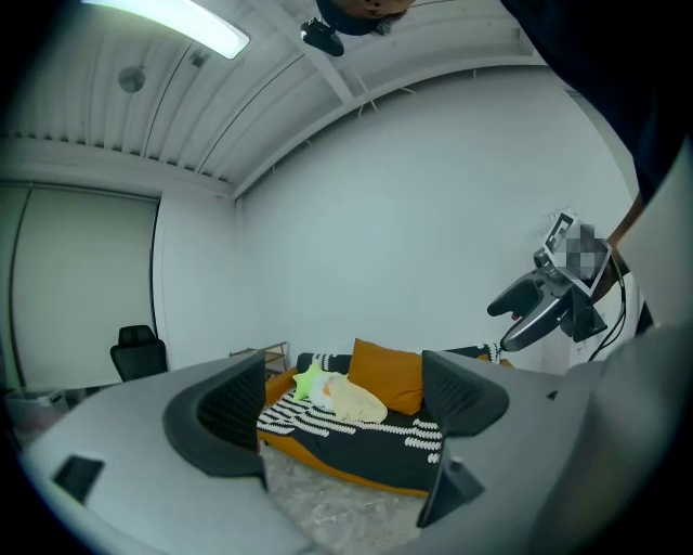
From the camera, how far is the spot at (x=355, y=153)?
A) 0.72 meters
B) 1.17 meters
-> B
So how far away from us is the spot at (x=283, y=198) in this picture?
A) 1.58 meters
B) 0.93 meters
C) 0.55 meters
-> A
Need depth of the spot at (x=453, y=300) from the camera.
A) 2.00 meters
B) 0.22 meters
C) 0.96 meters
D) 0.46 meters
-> C
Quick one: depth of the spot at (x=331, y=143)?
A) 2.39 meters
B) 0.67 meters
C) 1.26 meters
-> C
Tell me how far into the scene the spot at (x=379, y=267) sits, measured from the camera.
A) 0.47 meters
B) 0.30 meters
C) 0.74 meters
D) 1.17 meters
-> D
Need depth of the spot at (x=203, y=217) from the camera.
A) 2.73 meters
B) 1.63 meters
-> B
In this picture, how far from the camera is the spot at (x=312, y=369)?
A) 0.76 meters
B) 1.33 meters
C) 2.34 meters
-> B
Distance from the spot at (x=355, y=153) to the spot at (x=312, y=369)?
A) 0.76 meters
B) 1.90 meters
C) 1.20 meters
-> B
